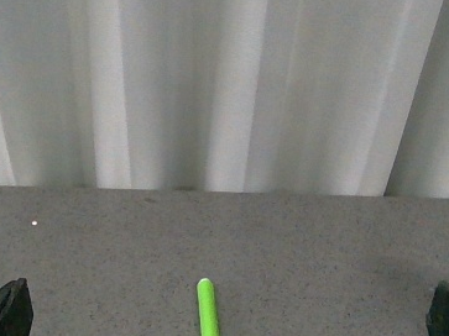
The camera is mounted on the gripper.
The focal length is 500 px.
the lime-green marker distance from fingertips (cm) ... 35.0
